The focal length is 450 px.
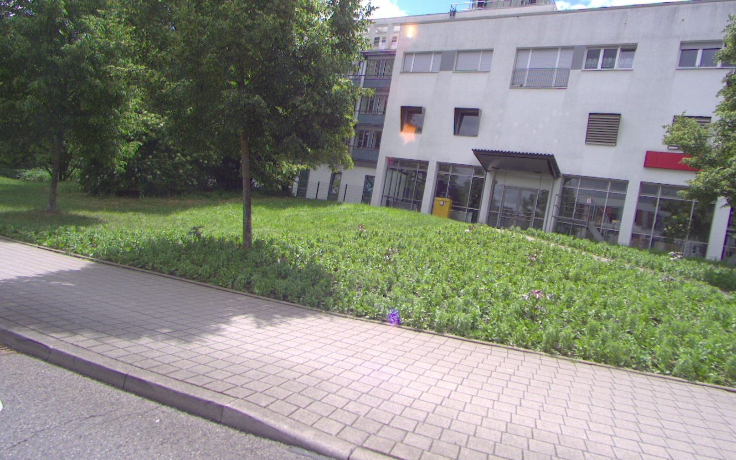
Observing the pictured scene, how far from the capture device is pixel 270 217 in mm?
17332

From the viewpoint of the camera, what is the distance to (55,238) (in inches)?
424

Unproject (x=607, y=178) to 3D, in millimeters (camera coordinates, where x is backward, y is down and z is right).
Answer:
(-22830, -2562, 12379)

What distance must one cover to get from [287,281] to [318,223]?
27.5 ft

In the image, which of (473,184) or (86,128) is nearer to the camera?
(86,128)

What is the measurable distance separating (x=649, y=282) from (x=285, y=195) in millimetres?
18212

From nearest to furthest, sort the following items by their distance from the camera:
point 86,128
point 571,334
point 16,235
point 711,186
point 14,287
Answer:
point 571,334 < point 14,287 < point 16,235 < point 711,186 < point 86,128

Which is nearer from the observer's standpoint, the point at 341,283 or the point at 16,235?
the point at 341,283

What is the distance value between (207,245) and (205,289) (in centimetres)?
387

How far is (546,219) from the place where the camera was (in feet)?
79.7

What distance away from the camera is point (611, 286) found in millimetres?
9607

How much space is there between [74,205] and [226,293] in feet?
46.9

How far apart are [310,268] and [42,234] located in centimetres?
673

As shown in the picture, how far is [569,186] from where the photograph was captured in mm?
24134

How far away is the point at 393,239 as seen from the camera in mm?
13074

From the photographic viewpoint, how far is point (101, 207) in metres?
17.8

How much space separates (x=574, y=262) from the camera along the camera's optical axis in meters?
11.9

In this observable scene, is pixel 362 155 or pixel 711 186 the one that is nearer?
pixel 711 186

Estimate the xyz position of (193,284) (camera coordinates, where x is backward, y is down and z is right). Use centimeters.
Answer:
(-788, 90, -301)

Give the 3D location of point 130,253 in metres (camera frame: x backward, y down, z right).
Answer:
(-9.36, 0.46, -4.85)

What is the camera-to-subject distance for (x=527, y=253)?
12.0 meters

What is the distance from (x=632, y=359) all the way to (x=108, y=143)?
15.2 meters

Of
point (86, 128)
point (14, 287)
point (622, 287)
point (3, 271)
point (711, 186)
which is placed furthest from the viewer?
point (86, 128)
